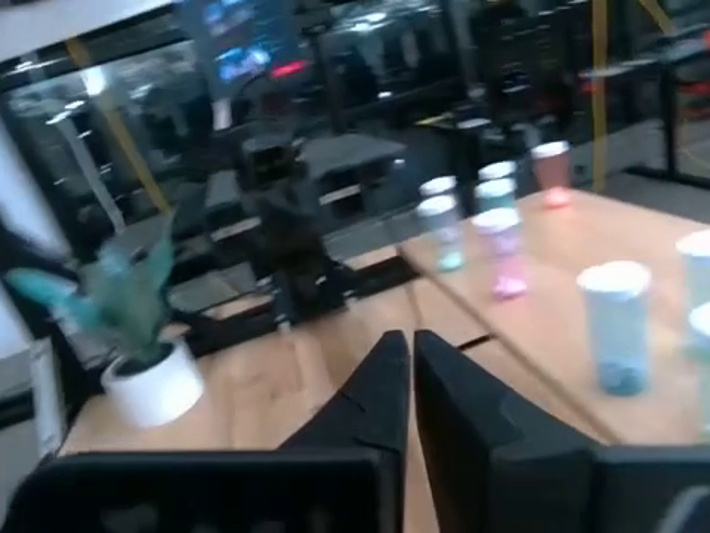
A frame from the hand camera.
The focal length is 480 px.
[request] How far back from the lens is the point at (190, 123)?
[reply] 3590 mm.
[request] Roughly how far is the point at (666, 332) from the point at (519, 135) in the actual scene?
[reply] 3545 mm.
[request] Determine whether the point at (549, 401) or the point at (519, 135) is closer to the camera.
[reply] The point at (549, 401).
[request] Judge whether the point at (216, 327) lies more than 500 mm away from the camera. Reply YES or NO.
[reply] YES.
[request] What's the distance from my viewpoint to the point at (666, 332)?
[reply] 260 mm.
